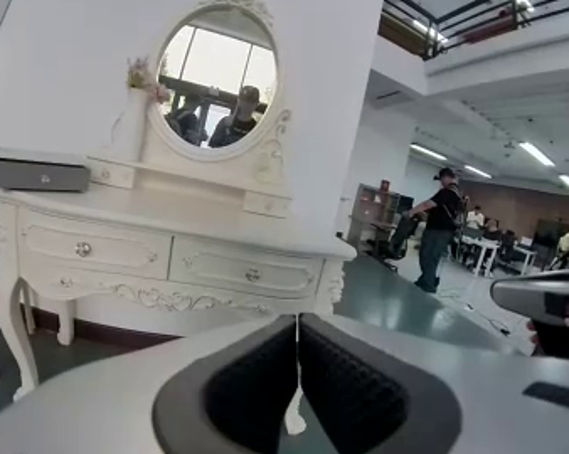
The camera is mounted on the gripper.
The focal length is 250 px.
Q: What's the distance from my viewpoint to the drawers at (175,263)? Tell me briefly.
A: 59.5 centimeters, roughly.
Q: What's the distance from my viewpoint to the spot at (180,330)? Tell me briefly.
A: Approximately 110.8 centimeters.
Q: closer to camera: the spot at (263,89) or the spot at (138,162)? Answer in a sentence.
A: It's the spot at (138,162).
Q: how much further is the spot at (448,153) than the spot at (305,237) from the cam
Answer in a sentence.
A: That's about 390.3 centimeters.
